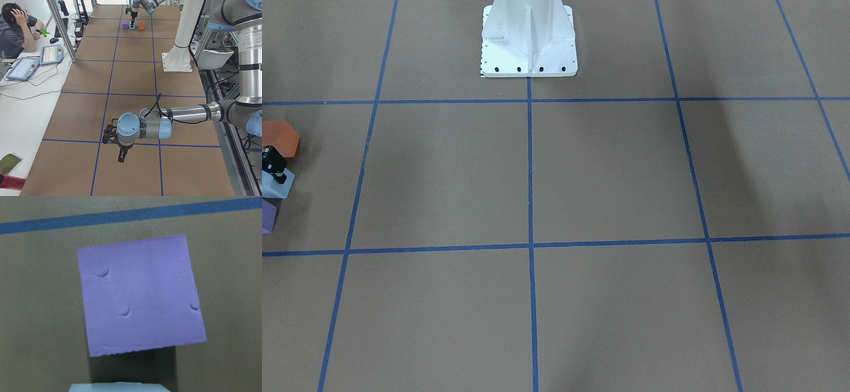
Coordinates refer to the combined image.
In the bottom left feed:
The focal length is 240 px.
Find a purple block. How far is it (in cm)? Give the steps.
Location: (140, 296)
Edges: (83, 303), (196, 287)
Span in pixels = √((196 - 83)² + (303 - 287)²) = 114 px
Real span ≈ 6.0 cm
Distance from the camera = focal length · real span / span in pixels = 240 · 6.0 / 114 = 12.6 cm
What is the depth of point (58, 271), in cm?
19.6
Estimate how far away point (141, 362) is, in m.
0.183
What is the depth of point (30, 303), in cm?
19.2
